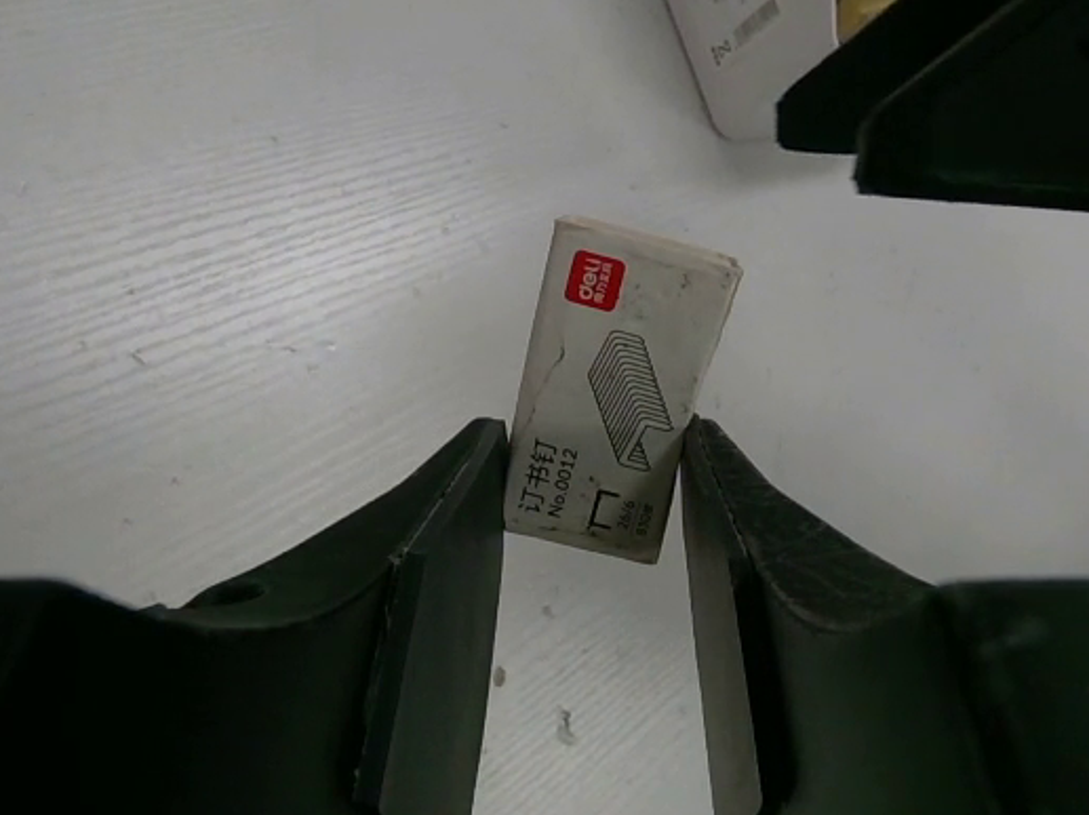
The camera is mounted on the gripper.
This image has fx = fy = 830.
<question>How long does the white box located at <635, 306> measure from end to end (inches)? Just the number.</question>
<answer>2.1</answer>
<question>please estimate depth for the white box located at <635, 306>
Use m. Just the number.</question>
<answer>0.132</answer>
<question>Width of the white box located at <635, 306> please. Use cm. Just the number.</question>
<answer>2.8</answer>
